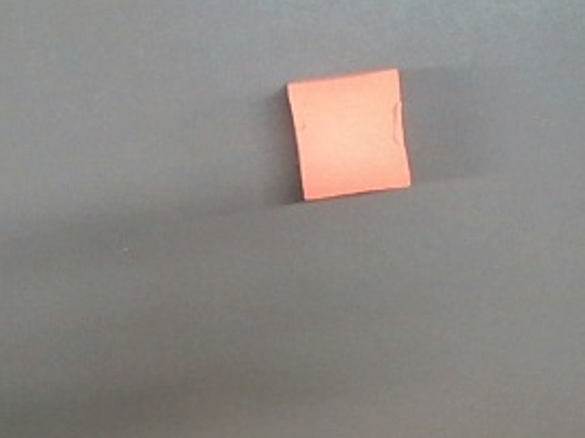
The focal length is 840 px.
<question>Is the breadth of the orange block @ (348, 117) smaller than 6 in?
A: No
B: Yes</question>
<answer>B</answer>
